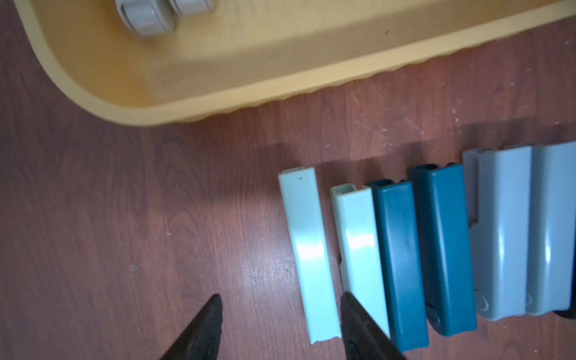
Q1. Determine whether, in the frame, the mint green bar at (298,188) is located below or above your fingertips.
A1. above

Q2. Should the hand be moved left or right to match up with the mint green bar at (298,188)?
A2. right

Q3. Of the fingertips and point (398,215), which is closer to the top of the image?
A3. point (398,215)

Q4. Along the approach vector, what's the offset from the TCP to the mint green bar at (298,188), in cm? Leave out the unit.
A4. 7.0

